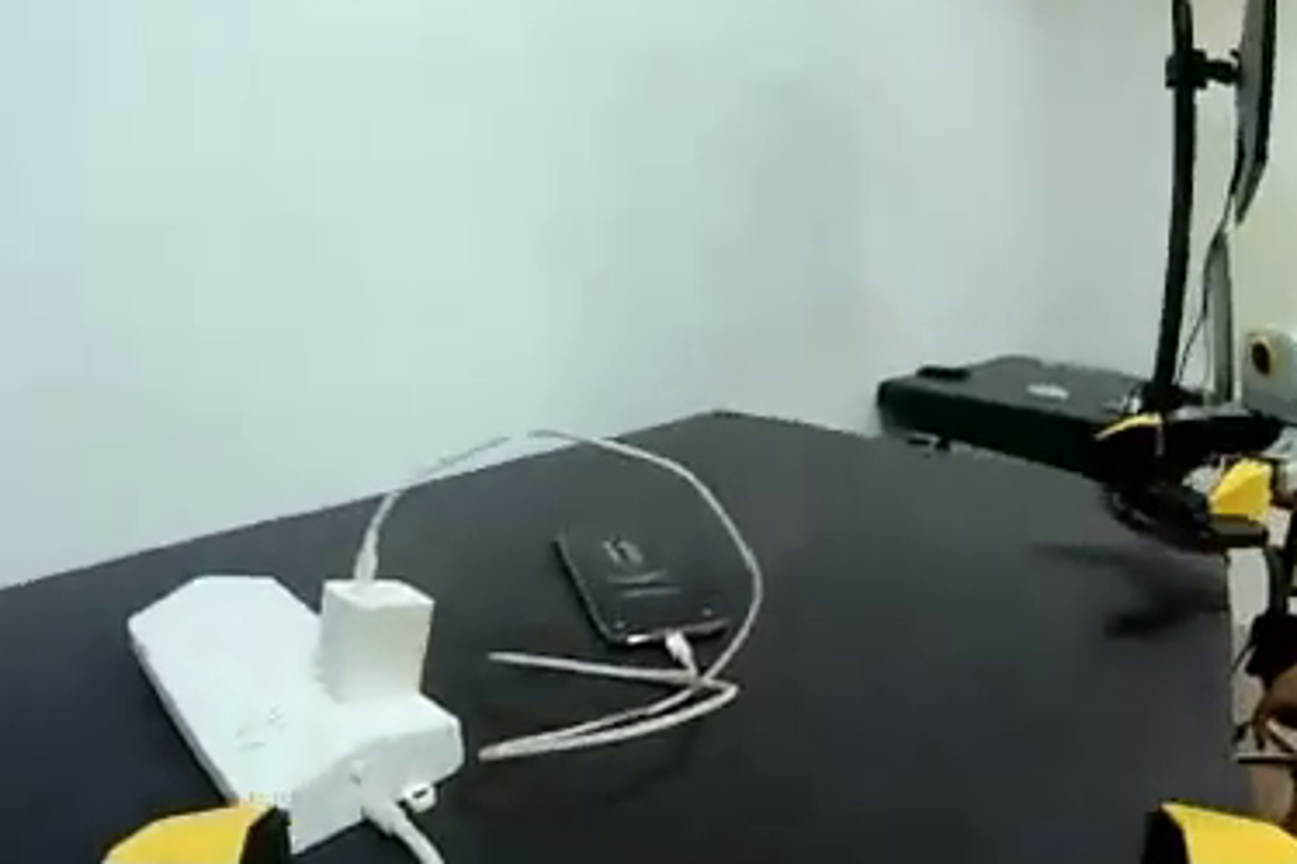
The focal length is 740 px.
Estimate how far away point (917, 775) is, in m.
0.305
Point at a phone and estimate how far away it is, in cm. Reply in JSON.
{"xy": [636, 588], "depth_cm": 48.0}
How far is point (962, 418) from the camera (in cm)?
138.0
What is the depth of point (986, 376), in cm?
166.5
